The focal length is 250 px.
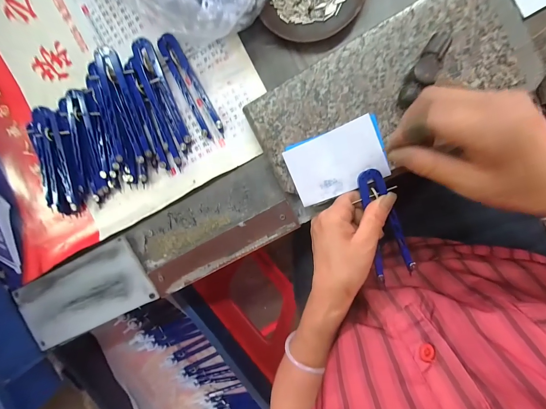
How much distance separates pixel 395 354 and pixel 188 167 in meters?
0.279

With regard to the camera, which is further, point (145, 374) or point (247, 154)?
point (145, 374)

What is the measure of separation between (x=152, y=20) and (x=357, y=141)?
272 mm

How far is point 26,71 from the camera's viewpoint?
1.017 feet

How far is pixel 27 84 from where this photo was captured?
0.312 meters

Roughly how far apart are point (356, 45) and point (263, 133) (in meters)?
0.124

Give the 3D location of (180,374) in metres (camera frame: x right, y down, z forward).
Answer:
(-0.195, 0.359, 0.520)

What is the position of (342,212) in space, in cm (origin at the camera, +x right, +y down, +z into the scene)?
(6.8, 0.8, 24.1)

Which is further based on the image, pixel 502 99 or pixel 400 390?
pixel 400 390

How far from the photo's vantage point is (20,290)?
347 millimetres

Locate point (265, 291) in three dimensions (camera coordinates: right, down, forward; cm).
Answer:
(-3.1, 35.9, 101.0)

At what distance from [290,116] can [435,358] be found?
239 mm

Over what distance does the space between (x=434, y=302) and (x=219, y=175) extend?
0.818ft

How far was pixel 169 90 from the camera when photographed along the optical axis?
284 mm

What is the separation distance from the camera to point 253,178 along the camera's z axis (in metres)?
0.292

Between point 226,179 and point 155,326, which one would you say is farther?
point 155,326

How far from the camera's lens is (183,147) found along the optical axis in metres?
0.294

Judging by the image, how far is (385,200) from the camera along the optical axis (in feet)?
0.796

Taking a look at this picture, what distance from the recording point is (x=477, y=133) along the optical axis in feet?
0.478

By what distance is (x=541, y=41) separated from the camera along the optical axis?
0.247 m

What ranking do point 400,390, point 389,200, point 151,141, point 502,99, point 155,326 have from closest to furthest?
1. point 502,99
2. point 400,390
3. point 389,200
4. point 151,141
5. point 155,326

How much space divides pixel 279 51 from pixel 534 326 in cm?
32.2

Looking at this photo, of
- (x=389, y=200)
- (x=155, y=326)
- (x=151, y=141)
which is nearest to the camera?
(x=389, y=200)
